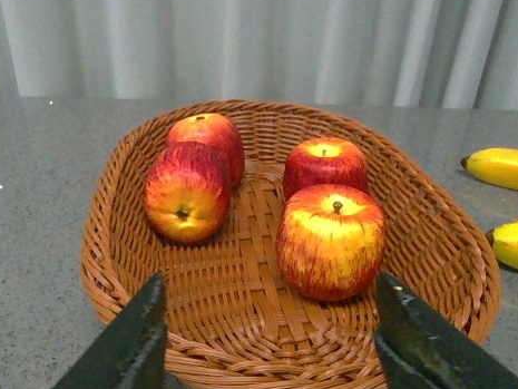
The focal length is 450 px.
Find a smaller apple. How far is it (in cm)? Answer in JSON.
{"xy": [325, 159], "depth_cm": 33.4}
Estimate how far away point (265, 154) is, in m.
0.461
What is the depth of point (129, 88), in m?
0.671
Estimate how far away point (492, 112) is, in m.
0.658
